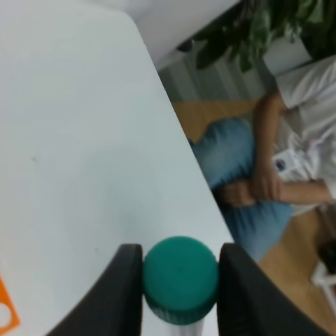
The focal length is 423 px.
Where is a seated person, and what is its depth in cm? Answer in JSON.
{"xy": [312, 140], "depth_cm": 122.0}
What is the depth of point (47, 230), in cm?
40.4
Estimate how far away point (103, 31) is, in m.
0.613
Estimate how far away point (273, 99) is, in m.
1.265
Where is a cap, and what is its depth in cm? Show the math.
Position in the image: (180, 279)
Edges: (143, 286), (218, 286)
Apparent size = 218 - 143 = 75 px
Real size: about 1.9 cm
Distance = focal length * real size / apparent size = 423 * 1.9 / 75 = 10.7 cm
